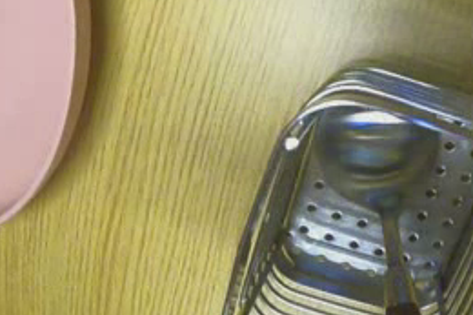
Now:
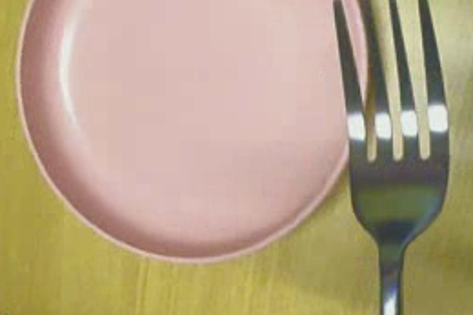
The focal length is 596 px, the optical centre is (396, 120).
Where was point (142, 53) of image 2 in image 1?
out of view
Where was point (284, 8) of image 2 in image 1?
out of view
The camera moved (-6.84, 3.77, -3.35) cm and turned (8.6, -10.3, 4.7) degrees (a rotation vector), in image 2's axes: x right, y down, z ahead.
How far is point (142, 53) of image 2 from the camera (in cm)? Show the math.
Same point in image 1: out of view, so can't triangulate
Estimated depth ≈ 29.7 cm
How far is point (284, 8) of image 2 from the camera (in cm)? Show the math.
Same point in image 1: out of view, so can't triangulate
Estimated depth ≈ 28.1 cm
